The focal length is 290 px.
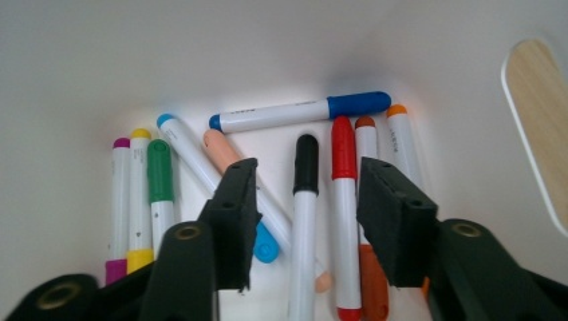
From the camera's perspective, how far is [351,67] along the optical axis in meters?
0.201

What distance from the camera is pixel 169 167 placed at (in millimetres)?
204

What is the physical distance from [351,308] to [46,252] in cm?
17.9

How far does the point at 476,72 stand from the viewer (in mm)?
148

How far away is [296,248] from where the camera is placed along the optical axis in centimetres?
17.3

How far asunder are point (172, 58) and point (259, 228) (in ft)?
0.391

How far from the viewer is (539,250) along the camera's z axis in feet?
0.406

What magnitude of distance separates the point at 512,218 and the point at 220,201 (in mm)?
139

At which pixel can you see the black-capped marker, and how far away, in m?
(304, 201), 0.183 m

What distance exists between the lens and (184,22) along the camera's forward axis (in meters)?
0.150

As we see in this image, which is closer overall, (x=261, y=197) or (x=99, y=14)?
(x=99, y=14)

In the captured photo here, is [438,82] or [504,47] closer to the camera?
[504,47]

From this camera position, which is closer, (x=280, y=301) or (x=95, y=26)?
(x=95, y=26)

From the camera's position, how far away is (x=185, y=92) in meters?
0.205

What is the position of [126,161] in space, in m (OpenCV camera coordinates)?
(-0.113, 0.000, 0.208)

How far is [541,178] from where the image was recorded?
0.122 m

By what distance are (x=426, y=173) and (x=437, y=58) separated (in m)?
0.077

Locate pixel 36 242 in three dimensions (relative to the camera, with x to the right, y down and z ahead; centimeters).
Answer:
(-13.4, 4.5, 15.7)
